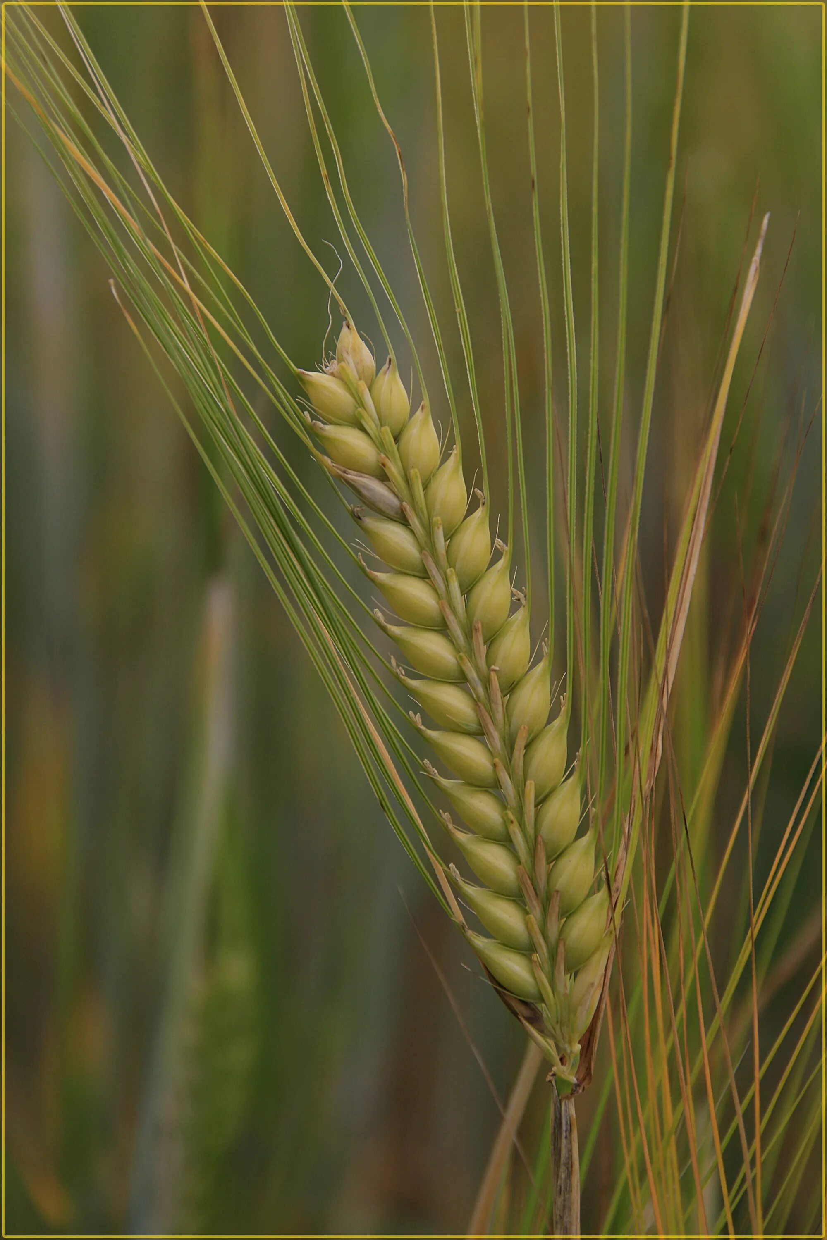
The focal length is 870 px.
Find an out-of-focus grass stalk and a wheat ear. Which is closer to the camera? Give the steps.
Out-of-focus grass stalk: at (185, 913), depth ≈ 13.6 cm
Wheat ear: at (472, 699), depth ≈ 8.1 cm
Compare the depths: 8.1 < 13.6
Answer: wheat ear
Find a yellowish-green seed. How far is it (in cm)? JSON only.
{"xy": [586, 986], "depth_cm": 8.1}
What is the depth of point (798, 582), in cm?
13.5
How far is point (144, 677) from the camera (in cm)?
13.9
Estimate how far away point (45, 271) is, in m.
0.14
